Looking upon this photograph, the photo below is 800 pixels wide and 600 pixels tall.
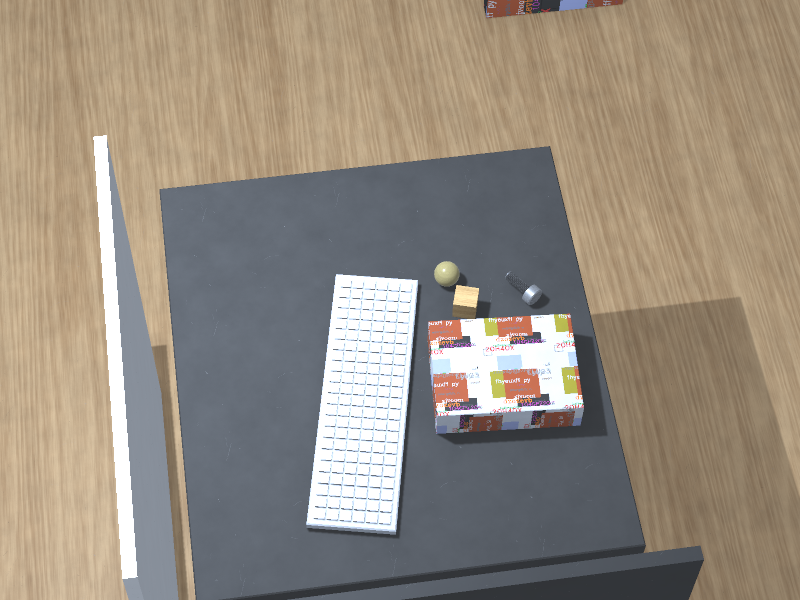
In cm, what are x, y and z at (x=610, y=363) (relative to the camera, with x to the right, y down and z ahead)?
(41.9, 12.7, 347.7)

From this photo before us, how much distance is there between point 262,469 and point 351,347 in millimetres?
239

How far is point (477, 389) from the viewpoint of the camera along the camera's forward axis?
2593 mm

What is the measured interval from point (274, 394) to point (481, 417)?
0.320m

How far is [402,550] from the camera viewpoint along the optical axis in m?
2.514

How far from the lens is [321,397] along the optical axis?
2634 millimetres

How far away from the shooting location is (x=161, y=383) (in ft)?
11.290

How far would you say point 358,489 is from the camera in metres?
2.547

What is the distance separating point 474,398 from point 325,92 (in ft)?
4.650

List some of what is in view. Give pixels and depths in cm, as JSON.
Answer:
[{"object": "keyboard", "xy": [363, 406], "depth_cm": 262.4}, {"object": "box", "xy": [504, 373], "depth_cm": 260.8}]

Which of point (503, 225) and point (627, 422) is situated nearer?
point (503, 225)

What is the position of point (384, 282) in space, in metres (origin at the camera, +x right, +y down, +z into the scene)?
(-0.024, -0.027, 2.740)

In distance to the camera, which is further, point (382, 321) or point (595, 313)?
point (595, 313)

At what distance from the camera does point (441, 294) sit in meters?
2.749

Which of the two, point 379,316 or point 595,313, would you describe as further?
point 595,313

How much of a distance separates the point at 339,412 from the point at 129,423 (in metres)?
0.315

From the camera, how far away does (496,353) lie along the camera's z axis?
2.627 metres

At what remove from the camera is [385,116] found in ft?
12.481
